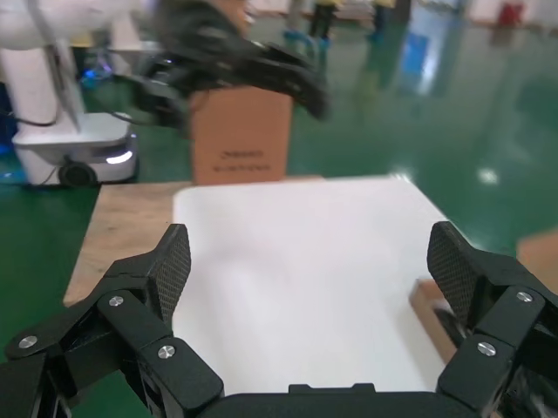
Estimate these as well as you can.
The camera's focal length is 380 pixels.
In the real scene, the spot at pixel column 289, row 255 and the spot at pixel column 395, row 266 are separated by 19.8 centimeters, point to point.
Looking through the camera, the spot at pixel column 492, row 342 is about 8.1 centimeters away.
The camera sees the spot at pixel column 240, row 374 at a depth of 52.0 centimeters.
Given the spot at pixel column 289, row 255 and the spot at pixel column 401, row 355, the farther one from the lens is the spot at pixel column 289, row 255.
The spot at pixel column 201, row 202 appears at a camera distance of 86.9 centimeters.
